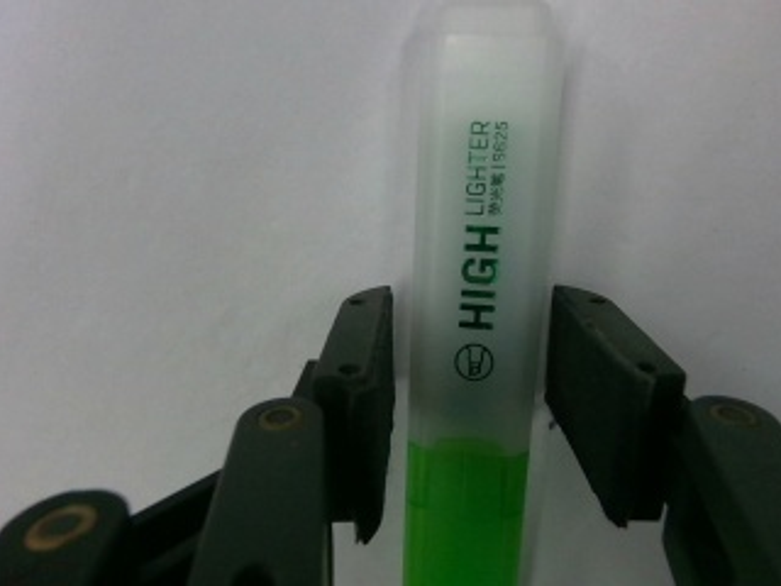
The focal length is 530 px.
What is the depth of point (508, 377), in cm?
8.7
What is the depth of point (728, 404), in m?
0.069
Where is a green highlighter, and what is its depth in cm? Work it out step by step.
Location: (489, 42)
Edge pixels: (413, 291), (544, 295)
Size in the image = sqrt((544 - 413)^2 + (295 - 291)^2) = 131 px
Real size ≈ 2.2 cm
Distance = focal length * real size / size in the image = 530 * 2.2 / 131 = 8.9 cm
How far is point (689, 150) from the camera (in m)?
0.104
